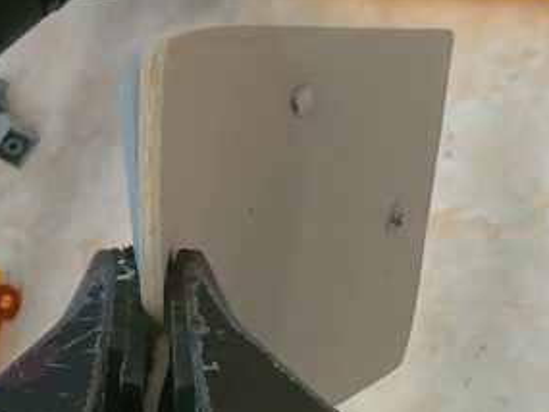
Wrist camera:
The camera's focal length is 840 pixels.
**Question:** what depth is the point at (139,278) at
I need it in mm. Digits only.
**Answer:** 125

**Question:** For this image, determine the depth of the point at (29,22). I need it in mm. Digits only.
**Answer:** 488

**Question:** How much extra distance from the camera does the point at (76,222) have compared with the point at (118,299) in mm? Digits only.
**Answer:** 502

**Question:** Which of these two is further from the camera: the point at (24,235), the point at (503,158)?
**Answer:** point at (24,235)

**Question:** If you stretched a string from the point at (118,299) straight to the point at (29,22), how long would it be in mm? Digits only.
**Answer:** 413

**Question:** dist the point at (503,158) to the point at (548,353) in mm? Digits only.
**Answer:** 94

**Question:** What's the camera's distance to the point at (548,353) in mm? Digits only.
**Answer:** 347

